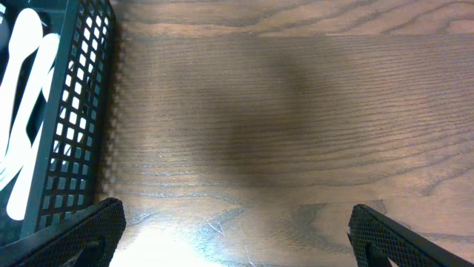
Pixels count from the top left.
quick check: the spoon at (27, 33) left or right of the tool tip left
The black basket at (78, 18): lateral and vertical shift needed to align the TCP? No need to be exact. left: 12 cm and up: 7 cm
Is the white utensil handle at (20, 192) leftward or rightward of the gripper? left
by how far is the spoon at (27, 33) above or below the gripper axis in the wrist cam image
No need to be exact. up: 6 cm
Along the direction of approach, how far does the white utensil handle at (20, 192) lie ahead of the tips? No need to be exact. 9 cm
Please report the distance between the lens and the spoon at (27, 33). No need to be exact. 24 cm
How far does the hand need to go straight ahead to be even with the black basket at (78, 18)? No need to be exact. 13 cm
